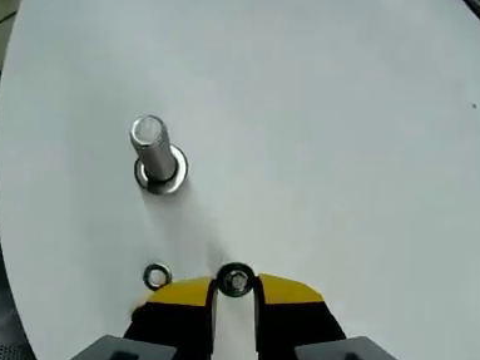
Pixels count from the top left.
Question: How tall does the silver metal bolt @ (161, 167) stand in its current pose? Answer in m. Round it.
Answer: Approx. 0.07 m

